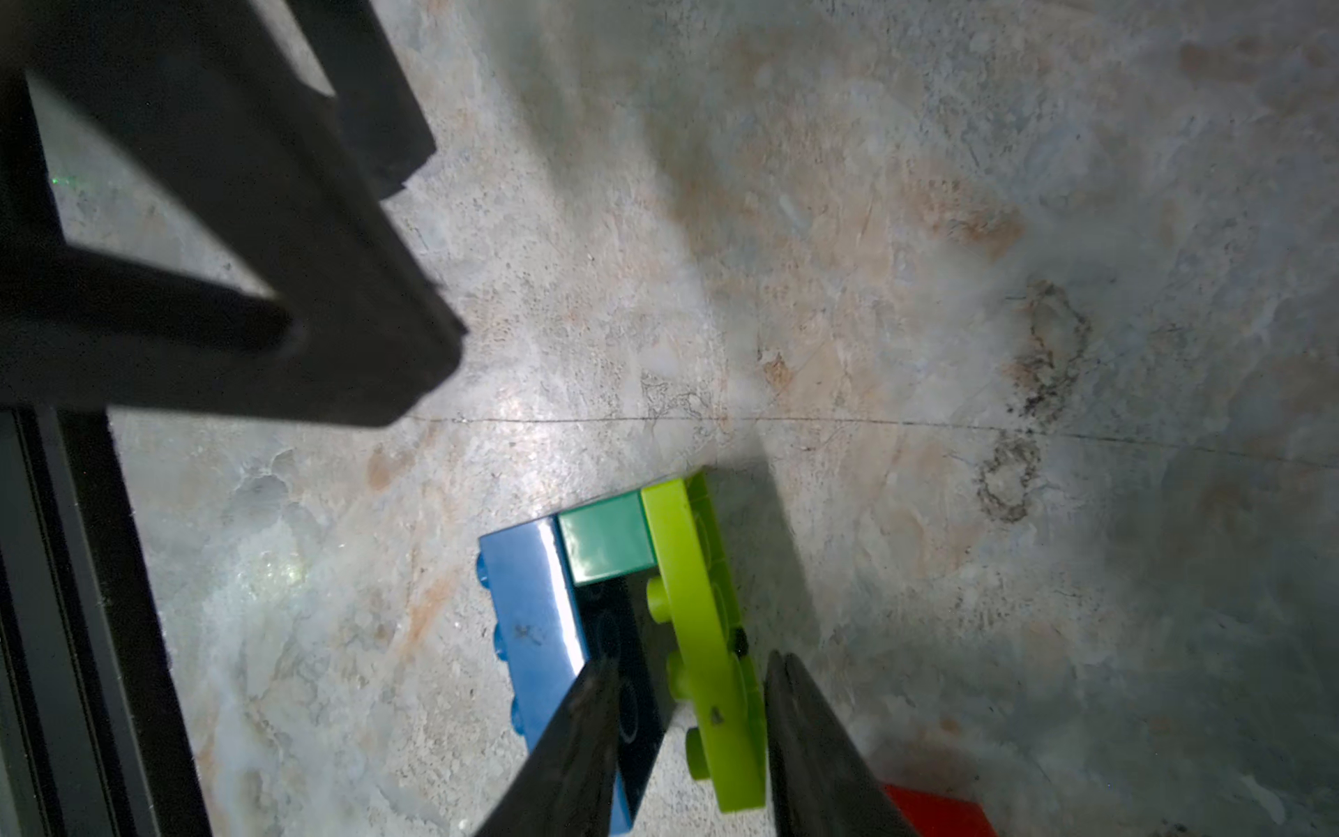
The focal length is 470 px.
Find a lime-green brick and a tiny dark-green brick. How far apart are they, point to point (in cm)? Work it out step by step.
Lime-green brick: at (706, 579), depth ≈ 9.8 cm
Tiny dark-green brick: at (606, 544), depth ≈ 10.4 cm
Difference in the image plane ≈ 2.2 cm
Depth difference = 10.4 − 9.8 = 0.6 cm
Straight-line distance = √(difference in the image plane² + depth difference²) = √(2.2² + 0.6²) = 2.3 cm
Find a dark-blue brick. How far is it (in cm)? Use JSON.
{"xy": [525, 615], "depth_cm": 10.5}
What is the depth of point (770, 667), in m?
0.097
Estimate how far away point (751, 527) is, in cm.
12.2
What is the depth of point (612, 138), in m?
0.129
